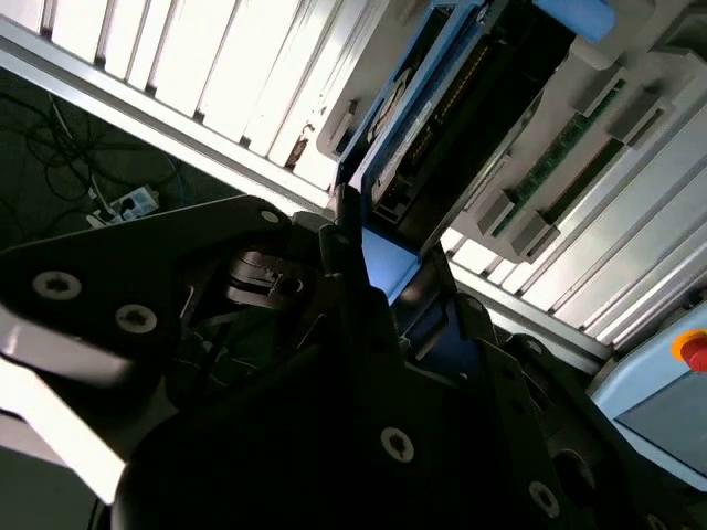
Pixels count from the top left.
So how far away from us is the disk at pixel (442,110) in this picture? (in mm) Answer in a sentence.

Its depth is about 126 millimetres.

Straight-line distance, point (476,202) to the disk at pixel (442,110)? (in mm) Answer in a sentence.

I'd say 236 millimetres.

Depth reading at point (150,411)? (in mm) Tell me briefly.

Around 66 millimetres.

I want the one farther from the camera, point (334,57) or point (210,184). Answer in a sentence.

It would be point (210,184).

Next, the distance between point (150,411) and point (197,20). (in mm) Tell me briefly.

About 321 millimetres, straight-line.

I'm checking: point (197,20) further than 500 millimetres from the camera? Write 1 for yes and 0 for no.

0

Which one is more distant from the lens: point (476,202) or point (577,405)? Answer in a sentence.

Point (476,202) sits farther back.

